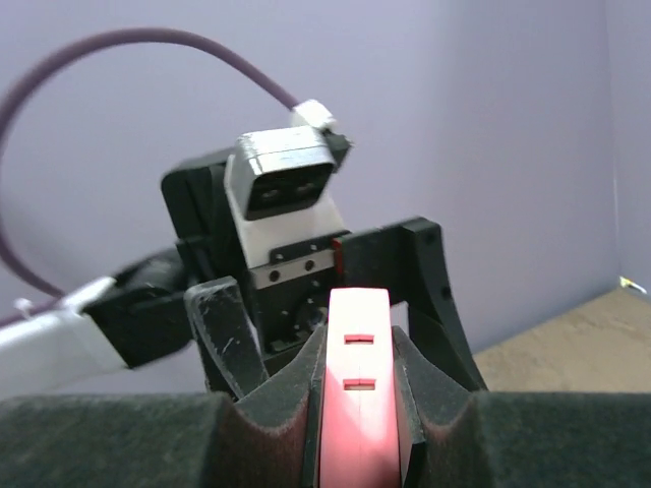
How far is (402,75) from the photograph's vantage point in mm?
630

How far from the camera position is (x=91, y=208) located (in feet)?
1.984

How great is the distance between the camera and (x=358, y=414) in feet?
0.302

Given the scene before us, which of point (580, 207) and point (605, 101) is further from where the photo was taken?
point (580, 207)

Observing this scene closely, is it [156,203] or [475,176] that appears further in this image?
[475,176]

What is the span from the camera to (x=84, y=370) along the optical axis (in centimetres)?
32.2

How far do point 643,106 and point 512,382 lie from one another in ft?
1.585

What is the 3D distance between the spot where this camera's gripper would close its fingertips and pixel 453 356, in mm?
104

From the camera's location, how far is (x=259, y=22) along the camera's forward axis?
57.8 centimetres

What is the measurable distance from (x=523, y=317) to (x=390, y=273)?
65.5 cm

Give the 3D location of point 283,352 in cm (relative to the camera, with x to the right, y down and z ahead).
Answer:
(-2.1, 5.7, 23.3)

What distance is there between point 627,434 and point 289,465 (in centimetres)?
3.6

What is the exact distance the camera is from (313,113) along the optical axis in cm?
21.8

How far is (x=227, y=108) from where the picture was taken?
0.600m

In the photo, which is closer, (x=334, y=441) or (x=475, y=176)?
(x=334, y=441)

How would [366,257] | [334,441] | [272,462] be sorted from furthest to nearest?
[366,257]
[334,441]
[272,462]

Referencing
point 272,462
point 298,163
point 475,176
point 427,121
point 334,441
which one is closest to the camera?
point 272,462

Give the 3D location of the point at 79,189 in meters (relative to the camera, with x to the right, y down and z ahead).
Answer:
(-0.312, -0.069, 0.594)

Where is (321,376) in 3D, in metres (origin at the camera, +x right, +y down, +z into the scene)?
(-0.001, 0.027, 0.090)

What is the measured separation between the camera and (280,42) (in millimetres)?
589

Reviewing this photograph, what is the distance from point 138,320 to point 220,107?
0.378 metres

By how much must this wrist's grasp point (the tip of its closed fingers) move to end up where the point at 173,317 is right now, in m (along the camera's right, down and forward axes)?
(-0.110, 0.020, 0.148)

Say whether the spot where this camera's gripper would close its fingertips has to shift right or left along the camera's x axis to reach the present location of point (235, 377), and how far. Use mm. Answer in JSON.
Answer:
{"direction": "left", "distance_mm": 51}

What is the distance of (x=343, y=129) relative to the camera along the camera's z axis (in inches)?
25.14

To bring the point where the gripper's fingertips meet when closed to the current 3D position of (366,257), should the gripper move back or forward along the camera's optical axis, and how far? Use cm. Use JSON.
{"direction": "forward", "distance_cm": 9.4}

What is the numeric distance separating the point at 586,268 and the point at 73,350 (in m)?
0.831

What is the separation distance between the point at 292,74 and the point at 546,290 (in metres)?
0.591
